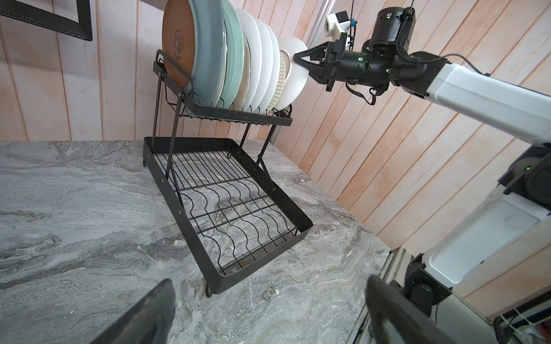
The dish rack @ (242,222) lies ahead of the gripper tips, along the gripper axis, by 33.7 centimetres.
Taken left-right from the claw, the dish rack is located 6.7 centimetres to the left.
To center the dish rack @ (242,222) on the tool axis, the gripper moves 6.7 centimetres to the left and 23.3 centimetres down.
